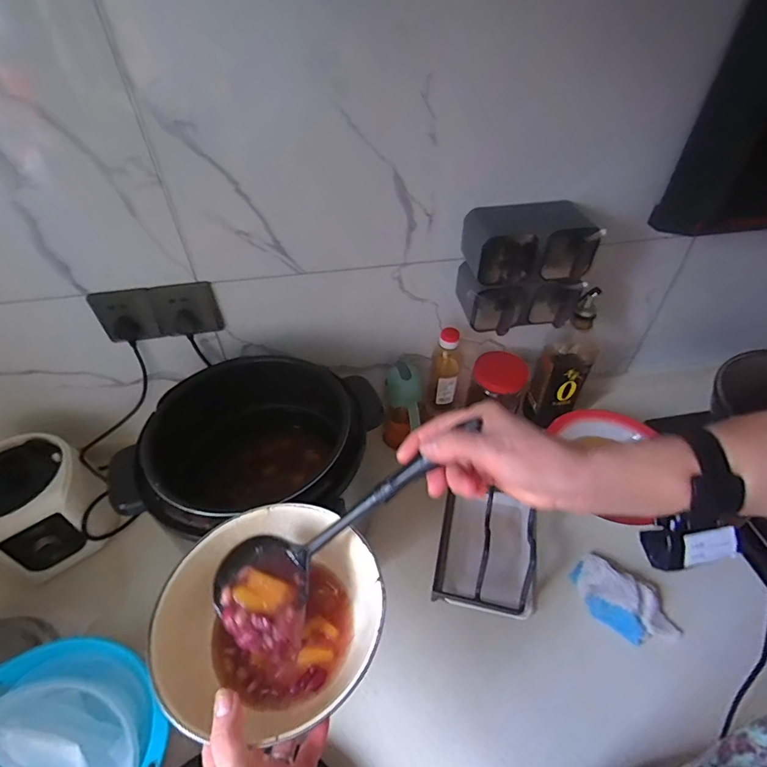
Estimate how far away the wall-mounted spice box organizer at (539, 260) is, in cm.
68.0
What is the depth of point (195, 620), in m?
0.387
